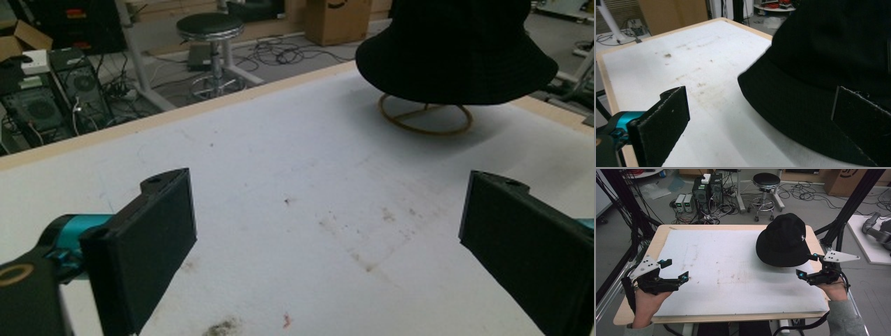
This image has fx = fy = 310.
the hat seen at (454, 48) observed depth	15.9 in
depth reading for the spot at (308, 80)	24.5 in
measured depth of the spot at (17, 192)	14.2 in
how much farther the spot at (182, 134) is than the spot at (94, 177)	3.1 in
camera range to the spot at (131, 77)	79.5 in
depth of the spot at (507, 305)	10.6 in
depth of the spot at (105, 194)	14.3 in
